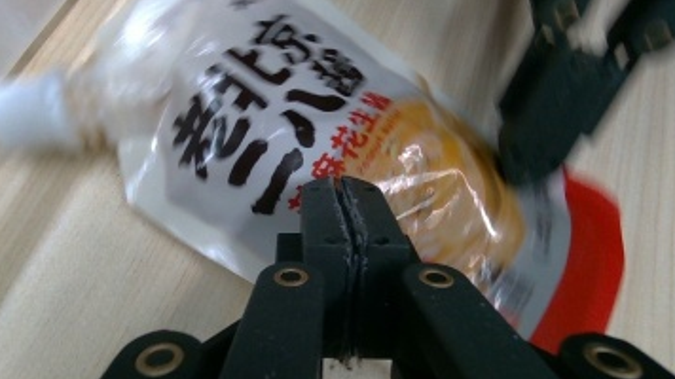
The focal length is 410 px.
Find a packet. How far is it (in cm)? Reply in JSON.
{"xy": [249, 99], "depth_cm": 10.6}
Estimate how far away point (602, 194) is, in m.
0.140
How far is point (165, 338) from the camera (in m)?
0.060
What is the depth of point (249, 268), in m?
0.098
